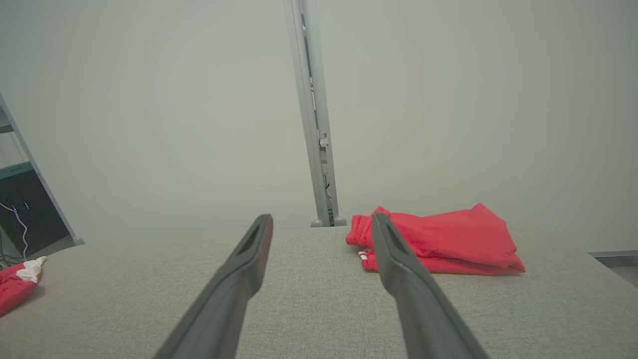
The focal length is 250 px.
Prompt: Can you estimate how far the surface at 509,93 is from the surface at 555,270?
Response: 48.2 centimeters

Prompt: Can you measure the surface at 450,186 to the surface at 161,204?
Response: 89.9 centimeters

Prompt: How far does the camera sit from the surface at 251,247?
Response: 8.5 centimeters

Prompt: What is the depth value of the surface at 394,206?
Response: 72.3 centimeters

Prompt: is the surface at 555,270 further away than 49 centimeters from cam
Reply YES or NO.
Response: NO

Prompt: Say whether the surface at 218,40 is located less than 100 centimeters from the camera that shot this. Reply YES or NO.
Response: YES

